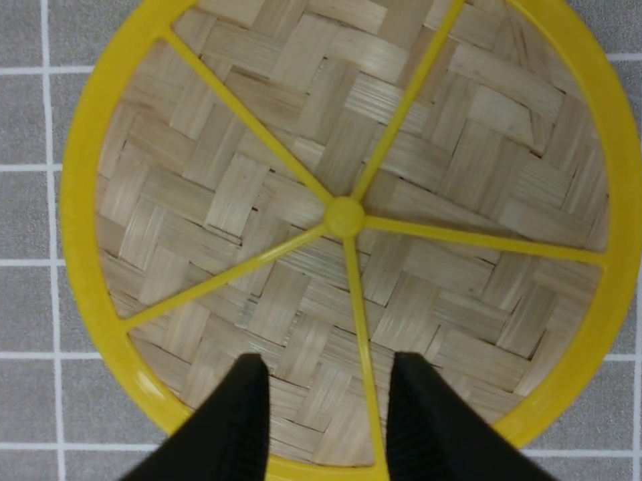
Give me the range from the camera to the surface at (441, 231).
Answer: roughly 20.8 centimeters
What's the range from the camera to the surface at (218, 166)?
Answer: roughly 21.7 centimeters
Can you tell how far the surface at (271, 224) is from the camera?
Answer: roughly 21.3 centimeters
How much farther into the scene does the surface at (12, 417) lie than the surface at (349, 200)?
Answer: roughly 5.1 centimeters
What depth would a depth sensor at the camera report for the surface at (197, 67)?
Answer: roughly 22.2 centimeters
